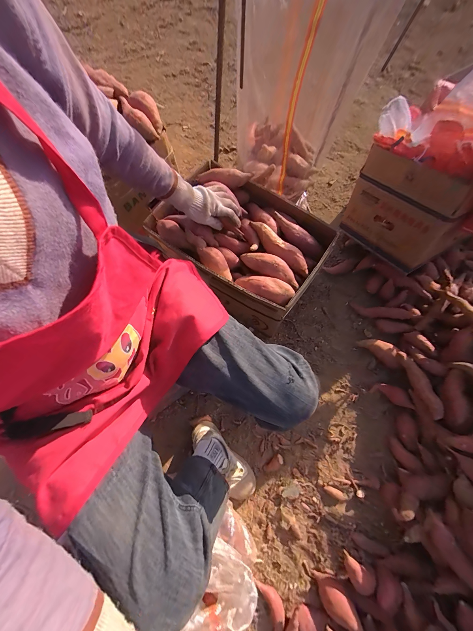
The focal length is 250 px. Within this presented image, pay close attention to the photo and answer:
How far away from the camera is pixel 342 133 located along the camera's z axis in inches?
42.86

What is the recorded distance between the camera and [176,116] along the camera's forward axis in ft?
3.606

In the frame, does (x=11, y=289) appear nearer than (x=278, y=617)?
Yes

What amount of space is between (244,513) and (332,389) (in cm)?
43.6

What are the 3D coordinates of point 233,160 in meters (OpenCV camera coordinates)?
(-0.012, -0.638, 1.036)

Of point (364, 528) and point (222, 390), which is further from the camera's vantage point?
point (364, 528)

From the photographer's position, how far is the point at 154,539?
0.317 meters

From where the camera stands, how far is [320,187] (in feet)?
3.406

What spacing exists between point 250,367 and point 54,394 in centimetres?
26.6

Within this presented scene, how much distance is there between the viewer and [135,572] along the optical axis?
0.964 feet

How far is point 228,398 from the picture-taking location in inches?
15.66

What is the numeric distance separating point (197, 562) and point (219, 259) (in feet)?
1.803

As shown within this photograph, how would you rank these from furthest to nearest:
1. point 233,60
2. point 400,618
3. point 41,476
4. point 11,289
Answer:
point 233,60 → point 400,618 → point 41,476 → point 11,289

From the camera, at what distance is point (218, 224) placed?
2.024ft

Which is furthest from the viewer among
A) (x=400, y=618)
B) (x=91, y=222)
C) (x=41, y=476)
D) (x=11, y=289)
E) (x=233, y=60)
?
(x=233, y=60)

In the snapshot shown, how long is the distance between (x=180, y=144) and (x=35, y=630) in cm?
131.3

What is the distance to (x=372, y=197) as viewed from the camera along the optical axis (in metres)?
0.736

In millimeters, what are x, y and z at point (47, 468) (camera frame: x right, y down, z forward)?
(-244, 198, 325)

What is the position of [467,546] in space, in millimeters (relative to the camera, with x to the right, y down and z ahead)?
(495, 495, 538)

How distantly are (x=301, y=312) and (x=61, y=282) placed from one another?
0.746 metres

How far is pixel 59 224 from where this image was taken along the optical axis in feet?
0.641

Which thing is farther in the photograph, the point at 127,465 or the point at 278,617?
the point at 278,617

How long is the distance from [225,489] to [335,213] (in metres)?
0.981
